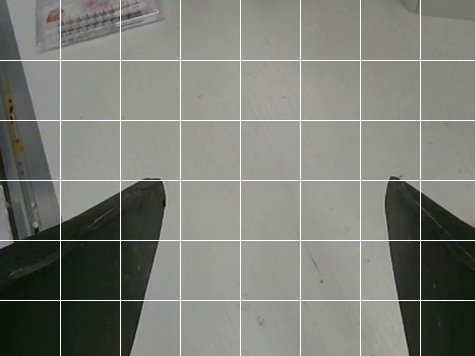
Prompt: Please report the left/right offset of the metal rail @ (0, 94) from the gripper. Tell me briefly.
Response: Approximately 26.1 centimetres to the left.

